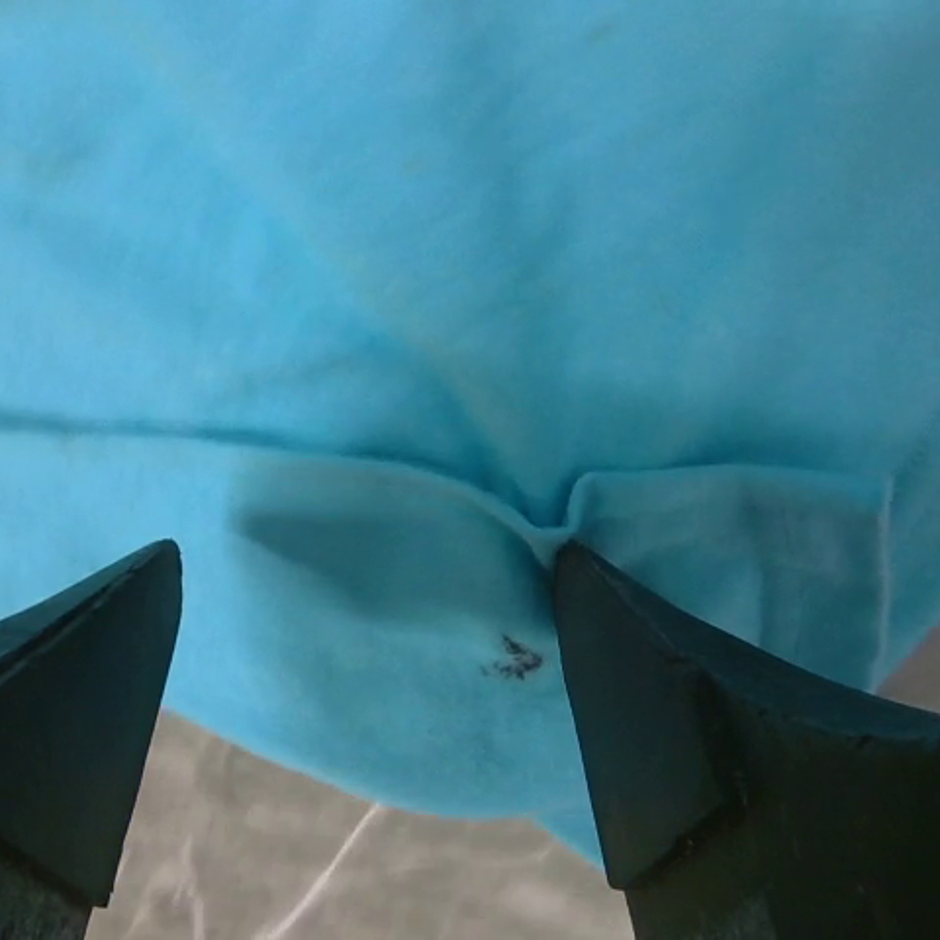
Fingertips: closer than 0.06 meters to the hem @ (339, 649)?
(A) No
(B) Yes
B
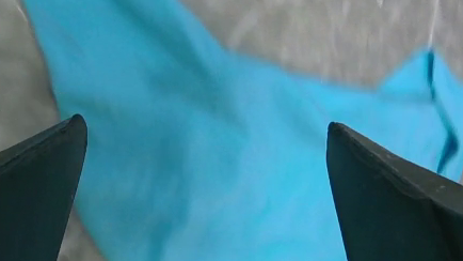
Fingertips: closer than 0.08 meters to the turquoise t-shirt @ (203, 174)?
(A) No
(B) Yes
A
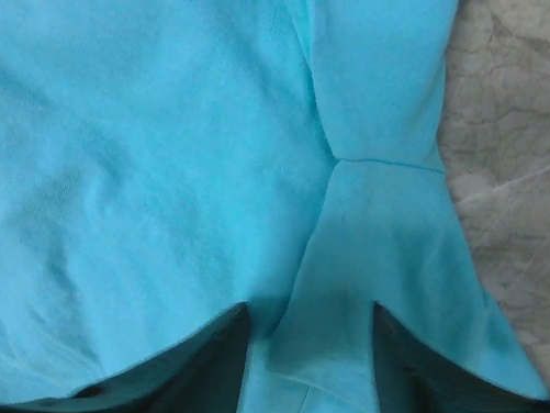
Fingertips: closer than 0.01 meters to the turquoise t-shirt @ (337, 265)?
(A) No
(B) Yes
A
